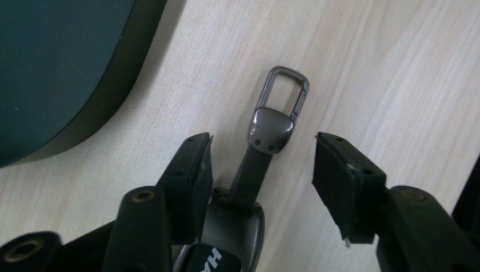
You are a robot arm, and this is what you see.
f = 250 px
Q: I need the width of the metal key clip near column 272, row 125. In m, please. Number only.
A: 0.02
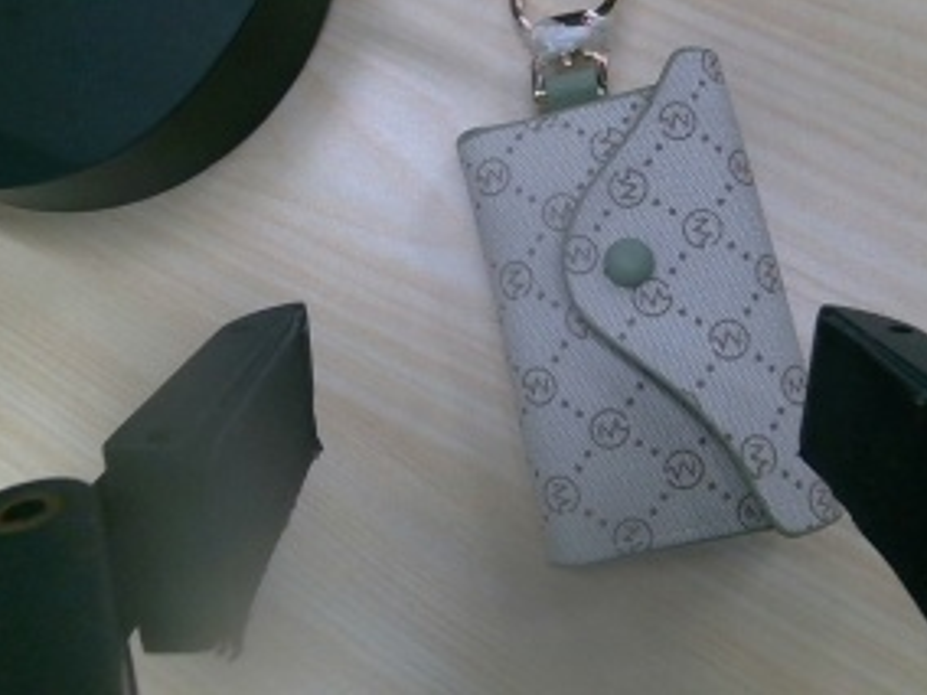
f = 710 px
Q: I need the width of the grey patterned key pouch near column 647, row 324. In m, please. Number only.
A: 0.06
